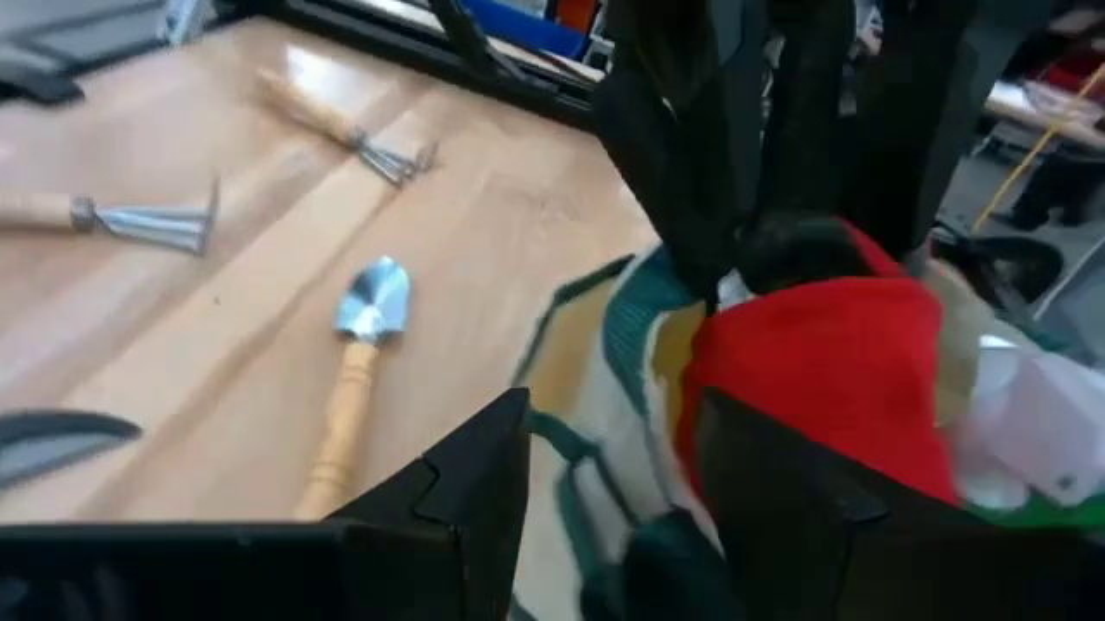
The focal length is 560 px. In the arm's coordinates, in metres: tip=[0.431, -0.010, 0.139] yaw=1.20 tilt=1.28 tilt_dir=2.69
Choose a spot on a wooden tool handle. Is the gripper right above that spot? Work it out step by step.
Wooden tool handle: pixel (31, 209)
Where the gripper would land: below the picture
Gap right in the picture ≈ -0.239 m
Gap up in the picture ≈ 0.162 m
Picture right, in the arm's axes = (cos(yaw), sin(yaw)) = (cos(1.20), sin(1.20)) = (0.362, 0.932)
Picture up, in the arm's axes = (-sin(yaw), cos(yaw)) = (-0.932, 0.362)
Move = gap right × picture right + gap up × picture up = -0.239 × (0.362, 0.932) + 0.162 × (-0.932, 0.362) = (-0.238, -0.164) m
Goal = tip + move = (0.431, -0.010) + (-0.238, -0.164) = (0.193, -0.174) m
Length of the move = √((-0.238)² + (-0.164)²) = 0.289 m
Lined up (within 0.02 m)? 0.289 ≥ 0.02, so no
